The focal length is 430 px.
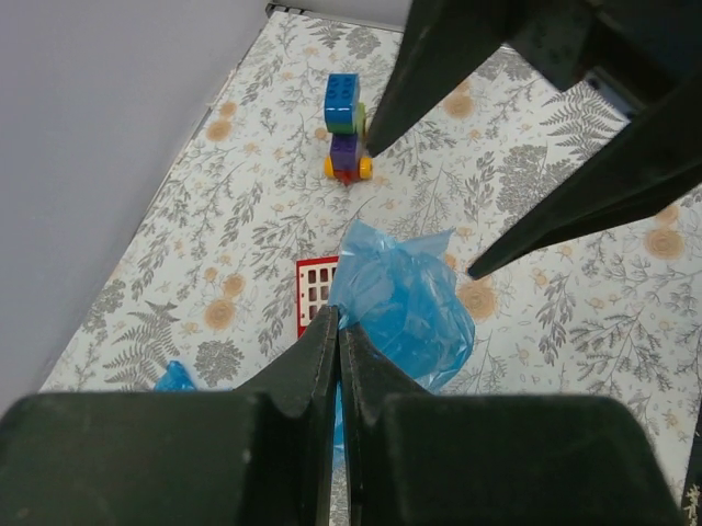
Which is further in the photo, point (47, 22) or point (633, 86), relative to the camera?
point (47, 22)

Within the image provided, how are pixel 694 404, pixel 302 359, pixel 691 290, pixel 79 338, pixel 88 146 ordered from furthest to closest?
pixel 79 338
pixel 88 146
pixel 691 290
pixel 694 404
pixel 302 359

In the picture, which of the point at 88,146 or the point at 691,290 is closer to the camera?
the point at 691,290

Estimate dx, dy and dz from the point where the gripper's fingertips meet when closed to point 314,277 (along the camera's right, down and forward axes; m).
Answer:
(-0.032, -0.005, 0.357)

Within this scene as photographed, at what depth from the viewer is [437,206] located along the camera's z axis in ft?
1.799

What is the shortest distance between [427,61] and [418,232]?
0.379 m

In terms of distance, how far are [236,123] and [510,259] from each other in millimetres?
585

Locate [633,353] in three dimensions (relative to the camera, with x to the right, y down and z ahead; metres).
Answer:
(0.307, 0.091, 0.449)

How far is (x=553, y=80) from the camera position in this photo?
18.1 centimetres

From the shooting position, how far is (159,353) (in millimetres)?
542

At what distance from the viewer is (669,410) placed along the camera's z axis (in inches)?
16.74

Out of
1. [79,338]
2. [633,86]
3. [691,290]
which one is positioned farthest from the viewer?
[79,338]

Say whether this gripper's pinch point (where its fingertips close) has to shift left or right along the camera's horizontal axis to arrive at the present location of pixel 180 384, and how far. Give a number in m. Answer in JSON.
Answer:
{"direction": "left", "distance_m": 0.188}

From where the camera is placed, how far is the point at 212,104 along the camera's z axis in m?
0.679

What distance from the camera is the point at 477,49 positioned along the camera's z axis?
182 mm

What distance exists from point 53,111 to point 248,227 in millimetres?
257

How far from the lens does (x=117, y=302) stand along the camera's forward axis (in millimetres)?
579

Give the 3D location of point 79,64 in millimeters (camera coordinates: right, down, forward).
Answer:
(-305, -235, 493)

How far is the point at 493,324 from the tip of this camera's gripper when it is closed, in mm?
379

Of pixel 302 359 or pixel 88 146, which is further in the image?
pixel 88 146

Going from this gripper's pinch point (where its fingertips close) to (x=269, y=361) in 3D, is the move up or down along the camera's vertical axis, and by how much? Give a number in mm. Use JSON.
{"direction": "down", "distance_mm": 94}

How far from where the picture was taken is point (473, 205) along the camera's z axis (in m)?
0.540

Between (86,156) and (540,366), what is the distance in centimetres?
59.2

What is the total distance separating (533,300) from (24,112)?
59.4 centimetres

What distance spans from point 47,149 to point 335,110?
13.10 inches

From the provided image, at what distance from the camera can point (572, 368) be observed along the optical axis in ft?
1.489

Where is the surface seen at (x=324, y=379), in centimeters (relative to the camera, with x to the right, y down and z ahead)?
(-0.4, 2.2, 8.6)
